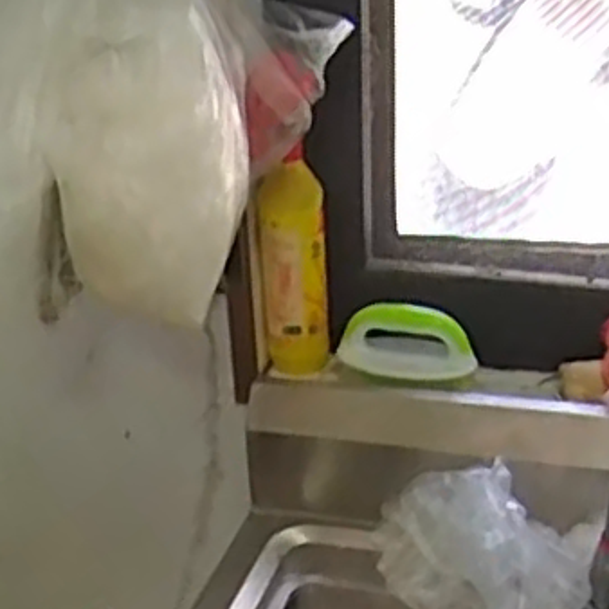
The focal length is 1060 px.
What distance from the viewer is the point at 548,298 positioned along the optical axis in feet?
3.110

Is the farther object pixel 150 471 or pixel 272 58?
pixel 150 471

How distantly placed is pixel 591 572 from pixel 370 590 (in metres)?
0.185

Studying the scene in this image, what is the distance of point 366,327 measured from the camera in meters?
0.991

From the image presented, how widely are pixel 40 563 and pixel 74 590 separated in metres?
0.048

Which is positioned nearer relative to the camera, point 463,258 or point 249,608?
point 249,608

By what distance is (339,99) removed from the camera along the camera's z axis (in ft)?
3.140

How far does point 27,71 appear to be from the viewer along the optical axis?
73.1cm

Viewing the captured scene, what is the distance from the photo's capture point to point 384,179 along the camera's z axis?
1.009m

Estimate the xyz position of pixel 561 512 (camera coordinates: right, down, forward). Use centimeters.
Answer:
(21.3, 17.3, 86.5)

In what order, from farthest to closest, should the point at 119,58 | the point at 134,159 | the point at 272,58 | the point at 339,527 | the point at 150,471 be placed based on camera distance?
the point at 150,471 → the point at 339,527 → the point at 272,58 → the point at 119,58 → the point at 134,159

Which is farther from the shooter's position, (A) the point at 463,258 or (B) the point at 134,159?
(A) the point at 463,258

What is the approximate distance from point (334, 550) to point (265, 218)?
306 millimetres

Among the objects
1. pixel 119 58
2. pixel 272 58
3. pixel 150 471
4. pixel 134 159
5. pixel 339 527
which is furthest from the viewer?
pixel 150 471

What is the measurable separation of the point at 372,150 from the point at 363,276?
0.121 meters

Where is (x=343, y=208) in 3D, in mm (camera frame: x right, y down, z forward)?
(37, -90, 1000)

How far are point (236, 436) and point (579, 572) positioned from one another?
359 mm

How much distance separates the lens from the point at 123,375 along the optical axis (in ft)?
3.434

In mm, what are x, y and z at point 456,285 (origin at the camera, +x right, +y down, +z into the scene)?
(145, -18, 1006)

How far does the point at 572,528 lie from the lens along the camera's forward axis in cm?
85.8

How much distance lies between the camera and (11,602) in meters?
1.196

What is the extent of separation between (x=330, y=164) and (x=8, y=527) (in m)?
0.530

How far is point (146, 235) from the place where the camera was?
73.2 centimetres
